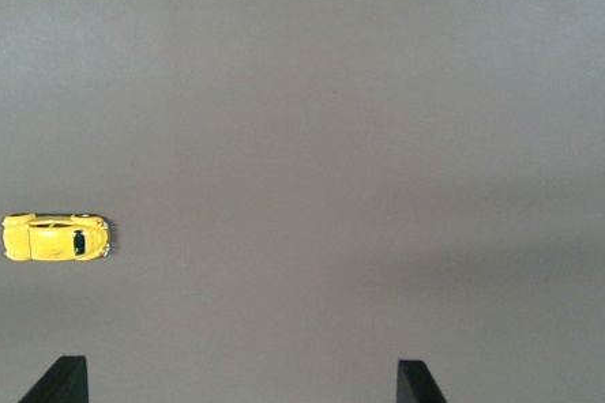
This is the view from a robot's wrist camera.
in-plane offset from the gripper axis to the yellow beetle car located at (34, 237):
left: 22.6 cm and down: 3.8 cm
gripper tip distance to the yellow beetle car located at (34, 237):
41.7 cm
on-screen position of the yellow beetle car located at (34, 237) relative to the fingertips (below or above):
above
